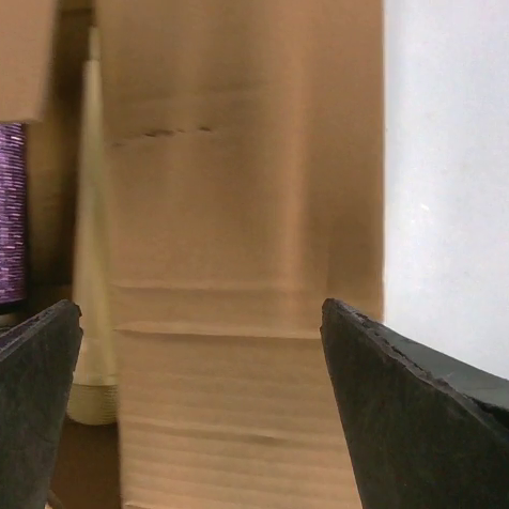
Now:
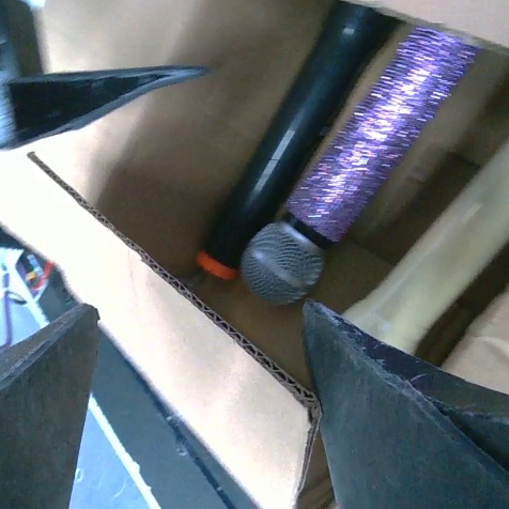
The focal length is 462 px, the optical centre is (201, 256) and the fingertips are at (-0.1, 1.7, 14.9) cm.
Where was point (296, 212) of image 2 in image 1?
out of view
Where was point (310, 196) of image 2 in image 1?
out of view
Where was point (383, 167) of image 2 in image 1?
[14, 216]
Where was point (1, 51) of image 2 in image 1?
out of view
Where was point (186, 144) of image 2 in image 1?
out of view
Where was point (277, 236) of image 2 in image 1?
out of view
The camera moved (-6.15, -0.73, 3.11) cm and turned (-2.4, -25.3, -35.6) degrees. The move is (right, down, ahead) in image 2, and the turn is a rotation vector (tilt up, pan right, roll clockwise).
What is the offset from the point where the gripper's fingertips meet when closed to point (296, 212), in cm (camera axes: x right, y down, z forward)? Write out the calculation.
In image 1: out of view, so can't triangulate
Depth by eye ≈ 28.7 cm
Right of the camera = (x - centre x) × depth / focal length = (296 - 201) × 28.7 / 462 = 5.9 cm
Down from the camera = (y - centre y) × depth / focal length = (212 - 256) × 28.7 / 462 = -2.7 cm
Offset = (right, down, depth) - fingertips = (5.9, -2.7, 28.7) - (-0.1, 1.7, 14.9) = (6.0, -4.4, 13.8) cm
Between the fingers? no
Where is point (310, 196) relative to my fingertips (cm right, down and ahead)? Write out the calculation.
In image 1: out of view, so can't triangulate
Depth by eye ≈ 28.3 cm
Right of the camera = (x - centre x) × depth / focal length = (310 - 201) × 28.3 / 462 = 6.7 cm
Down from the camera = (y - centre y) × depth / focal length = (196 - 256) × 28.3 / 462 = -3.7 cm
Offset = (right, down, depth) - fingertips = (6.7, -3.7, 28.3) - (-0.1, 1.7, 14.9) = (6.8, -5.4, 13.4) cm
Between the fingers? no
